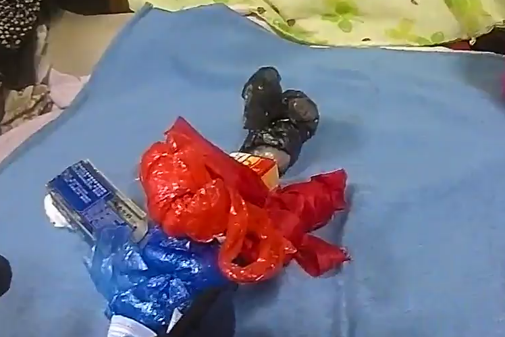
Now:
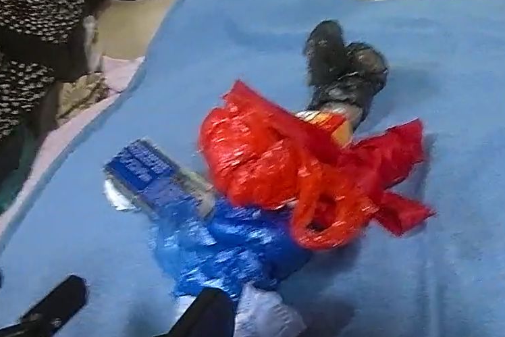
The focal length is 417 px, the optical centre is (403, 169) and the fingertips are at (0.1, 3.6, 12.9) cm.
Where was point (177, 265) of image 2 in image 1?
[111, 286]
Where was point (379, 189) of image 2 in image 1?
[300, 232]
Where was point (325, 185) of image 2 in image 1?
[252, 224]
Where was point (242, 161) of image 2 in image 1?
[178, 194]
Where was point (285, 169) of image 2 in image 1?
[216, 207]
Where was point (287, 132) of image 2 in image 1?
[220, 171]
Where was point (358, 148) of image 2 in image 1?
[283, 192]
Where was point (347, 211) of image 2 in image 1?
[270, 250]
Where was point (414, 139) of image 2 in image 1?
[337, 188]
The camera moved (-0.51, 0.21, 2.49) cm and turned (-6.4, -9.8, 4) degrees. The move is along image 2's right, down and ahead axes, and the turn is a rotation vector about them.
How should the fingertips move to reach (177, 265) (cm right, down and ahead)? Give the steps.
Match in image 1: (111, 286)
Lens distortion: too large to triangulate
Estimated depth ≈ 24.5 cm
Right of the camera ≈ -15.1 cm
Down from the camera ≈ 6.4 cm
From the fingertips = (right, down, depth) - fingertips = (-15.1, 6.4, 24.5) - (0.1, 3.6, 12.9) = (-15.2, 2.8, 11.6) cm
Between the fingers? no
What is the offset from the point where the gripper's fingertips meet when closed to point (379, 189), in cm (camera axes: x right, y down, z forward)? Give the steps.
Match in image 1: (300, 232)
Lens distortion: small
Without the rotation = (300, 232) rotated by (6.4, 9.8, -4) degrees = (377, 188)
Parallax in x = 377 - 379 = -2 px, too small to triangulate
Estimated depth ≈ 28.7 cm
Right of the camera = (x - centre x) · depth / focal length = (379 - 403) · 28.7 / 417 = -1.7 cm
Down from the camera = (y - centre y) · depth / focal length = (189 - 169) · 28.7 / 417 = 1.4 cm
From the fingertips = (right, down, depth) - fingertips = (-1.7, 1.4, 28.7) - (0.1, 3.6, 12.9) = (-1.8, -2.2, 15.8) cm
Between the fingers? no
